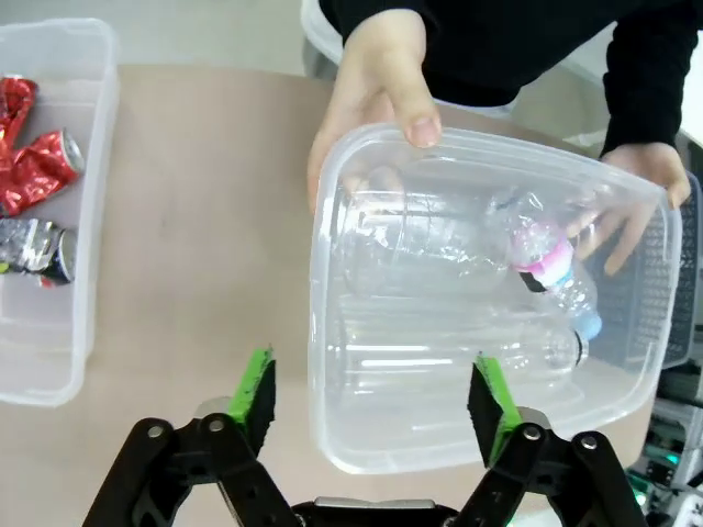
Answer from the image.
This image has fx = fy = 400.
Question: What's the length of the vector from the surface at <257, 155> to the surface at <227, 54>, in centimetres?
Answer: 95.8 centimetres

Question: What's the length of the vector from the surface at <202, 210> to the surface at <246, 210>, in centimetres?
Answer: 4.6 centimetres

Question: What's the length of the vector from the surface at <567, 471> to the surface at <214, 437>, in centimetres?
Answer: 9.5 centimetres

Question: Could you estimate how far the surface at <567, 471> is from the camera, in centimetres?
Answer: 8.6 centimetres

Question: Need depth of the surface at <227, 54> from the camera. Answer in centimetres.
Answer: 111.1 centimetres

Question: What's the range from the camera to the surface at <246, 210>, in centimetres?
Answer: 40.3 centimetres

